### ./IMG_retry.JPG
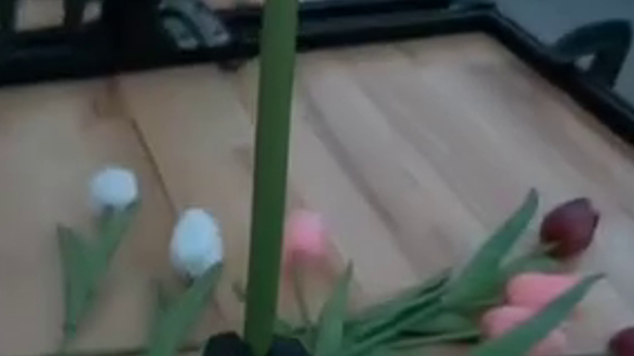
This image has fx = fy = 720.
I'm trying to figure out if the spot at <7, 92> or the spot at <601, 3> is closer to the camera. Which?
The spot at <7, 92>.

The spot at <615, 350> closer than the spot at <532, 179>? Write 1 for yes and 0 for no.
1

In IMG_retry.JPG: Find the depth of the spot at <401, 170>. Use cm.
~57.5 cm.

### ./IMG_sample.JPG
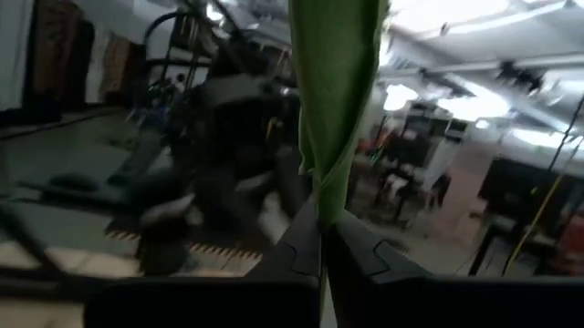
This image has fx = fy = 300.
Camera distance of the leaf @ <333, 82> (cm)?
~7.8 cm.

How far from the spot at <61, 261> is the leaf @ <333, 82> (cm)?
~85.7 cm.

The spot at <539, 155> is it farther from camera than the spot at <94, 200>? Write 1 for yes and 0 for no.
1

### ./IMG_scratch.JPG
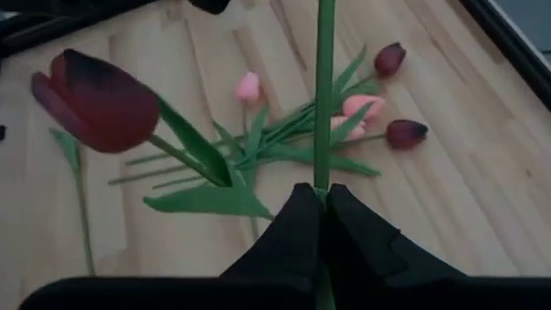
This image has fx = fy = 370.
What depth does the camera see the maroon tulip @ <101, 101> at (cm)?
~13.9 cm.

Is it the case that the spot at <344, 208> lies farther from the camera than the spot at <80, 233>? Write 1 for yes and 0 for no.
0

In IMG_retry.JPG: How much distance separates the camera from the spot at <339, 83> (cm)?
~67.0 cm.

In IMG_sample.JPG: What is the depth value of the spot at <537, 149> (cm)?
~428.7 cm.

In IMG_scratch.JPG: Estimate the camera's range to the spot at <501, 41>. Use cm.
~45.6 cm.

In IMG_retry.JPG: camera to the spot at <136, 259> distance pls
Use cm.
~45.3 cm.

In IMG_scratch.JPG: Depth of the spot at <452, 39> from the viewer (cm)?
~48.2 cm.

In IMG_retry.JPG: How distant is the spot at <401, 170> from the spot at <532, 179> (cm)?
~10.1 cm.

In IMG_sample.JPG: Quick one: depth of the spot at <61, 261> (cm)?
~68.3 cm.

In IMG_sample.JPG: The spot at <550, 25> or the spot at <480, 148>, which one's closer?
The spot at <550, 25>.

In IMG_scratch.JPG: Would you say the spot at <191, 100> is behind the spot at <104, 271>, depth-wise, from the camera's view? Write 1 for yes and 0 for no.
1

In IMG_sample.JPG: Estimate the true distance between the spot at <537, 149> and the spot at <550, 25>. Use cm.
~199.2 cm.

